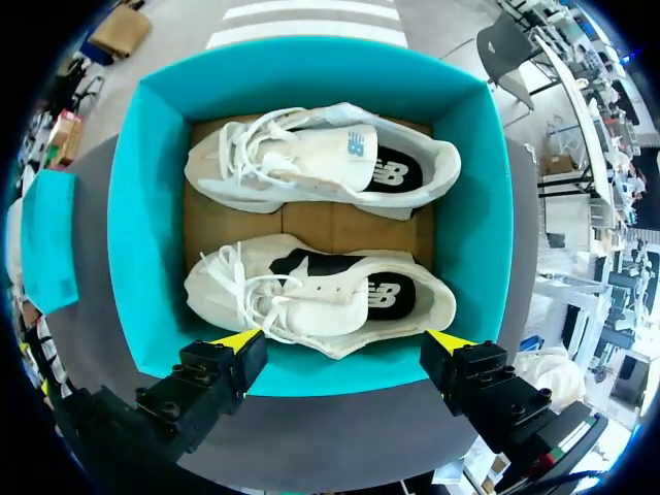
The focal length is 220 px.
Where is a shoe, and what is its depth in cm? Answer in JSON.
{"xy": [328, 303], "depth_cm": 16.9}
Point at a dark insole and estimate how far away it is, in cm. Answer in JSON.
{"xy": [397, 172], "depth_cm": 21.9}
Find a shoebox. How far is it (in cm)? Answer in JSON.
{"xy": [161, 222], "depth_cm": 18.4}
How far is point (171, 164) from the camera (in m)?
0.188
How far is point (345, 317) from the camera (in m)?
0.165
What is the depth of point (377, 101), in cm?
21.9
